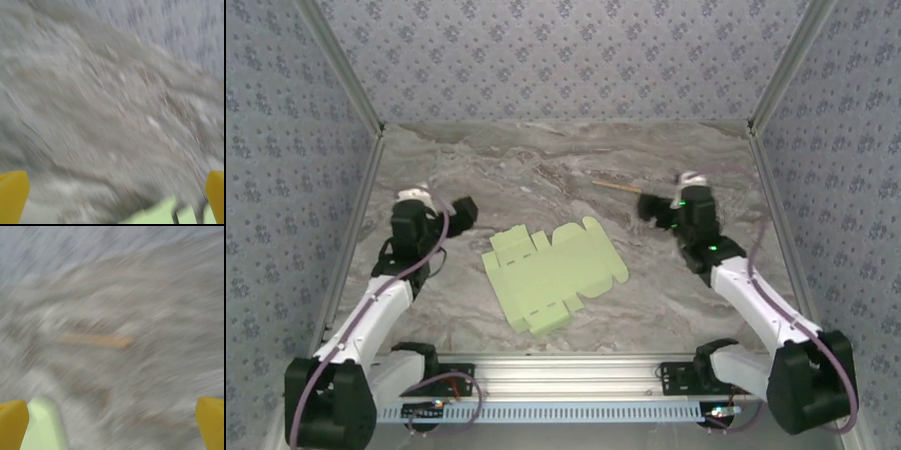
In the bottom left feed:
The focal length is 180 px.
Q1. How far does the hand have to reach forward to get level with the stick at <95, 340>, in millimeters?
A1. 226 millimeters

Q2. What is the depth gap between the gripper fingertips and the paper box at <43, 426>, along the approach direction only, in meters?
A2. 0.118 meters

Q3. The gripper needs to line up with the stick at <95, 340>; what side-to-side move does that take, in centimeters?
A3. 2.7 centimeters left

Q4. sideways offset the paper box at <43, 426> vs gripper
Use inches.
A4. 3.9 inches left

